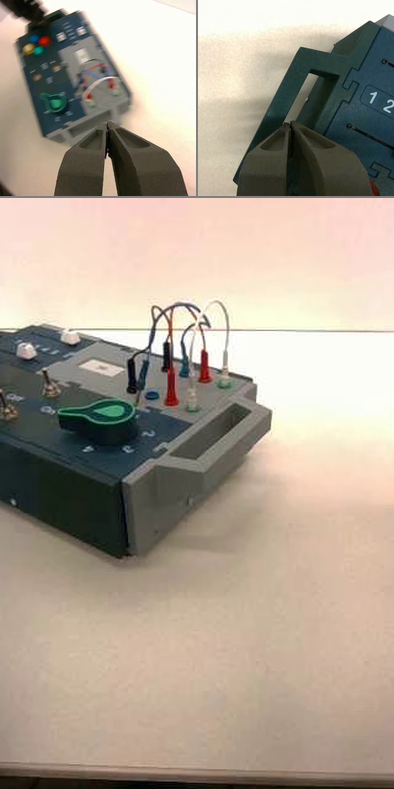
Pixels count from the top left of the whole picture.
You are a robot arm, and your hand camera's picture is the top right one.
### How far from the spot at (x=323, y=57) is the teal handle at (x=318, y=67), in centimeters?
about 0.8 centimeters

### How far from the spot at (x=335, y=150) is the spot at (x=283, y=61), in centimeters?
about 15.2 centimeters

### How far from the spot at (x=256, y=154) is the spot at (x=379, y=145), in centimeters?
about 10.6 centimeters

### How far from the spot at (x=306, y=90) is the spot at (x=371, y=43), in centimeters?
about 10.0 centimeters

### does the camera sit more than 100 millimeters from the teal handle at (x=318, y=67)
yes

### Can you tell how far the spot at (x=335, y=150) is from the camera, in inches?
about 3.4 inches

